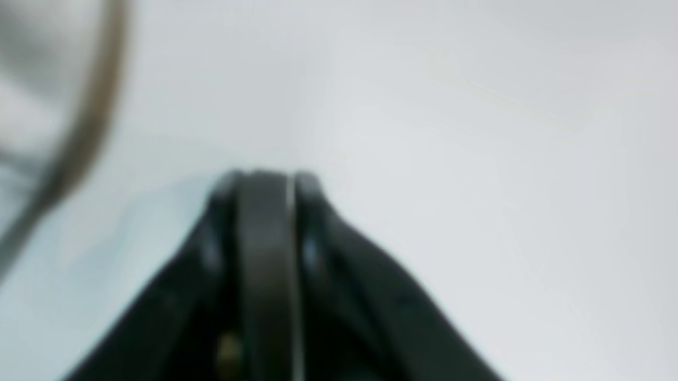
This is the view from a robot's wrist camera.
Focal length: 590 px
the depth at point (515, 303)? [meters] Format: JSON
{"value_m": 0.127}
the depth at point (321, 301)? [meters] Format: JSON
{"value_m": 0.092}
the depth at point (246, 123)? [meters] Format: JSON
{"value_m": 0.123}
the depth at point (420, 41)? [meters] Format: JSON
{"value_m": 0.120}
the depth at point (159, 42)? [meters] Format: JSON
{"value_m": 0.122}
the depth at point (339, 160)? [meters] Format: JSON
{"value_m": 0.124}
